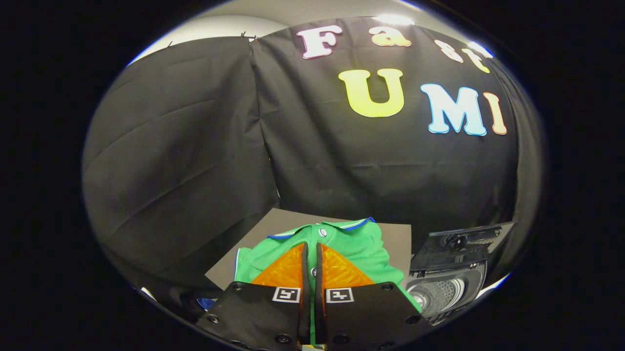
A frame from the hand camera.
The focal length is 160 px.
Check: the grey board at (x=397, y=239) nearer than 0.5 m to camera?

Yep.

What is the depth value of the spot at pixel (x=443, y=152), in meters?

0.618 m.

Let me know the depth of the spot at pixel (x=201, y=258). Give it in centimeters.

59.5 cm.

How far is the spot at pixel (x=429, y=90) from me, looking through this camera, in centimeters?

50.7 cm.

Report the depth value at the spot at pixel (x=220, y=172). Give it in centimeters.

68.1 cm.

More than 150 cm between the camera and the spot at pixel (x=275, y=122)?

Nope.

